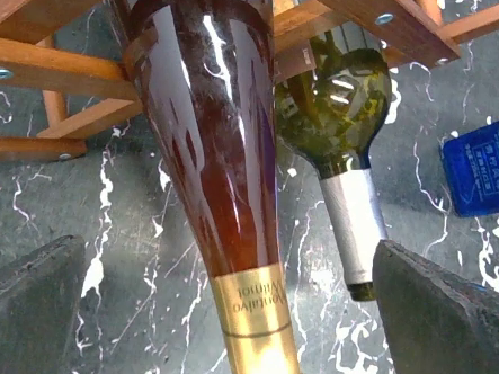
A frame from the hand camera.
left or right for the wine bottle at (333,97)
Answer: right
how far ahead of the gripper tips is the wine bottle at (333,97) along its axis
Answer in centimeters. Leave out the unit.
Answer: 12
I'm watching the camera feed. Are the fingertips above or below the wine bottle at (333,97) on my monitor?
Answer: below
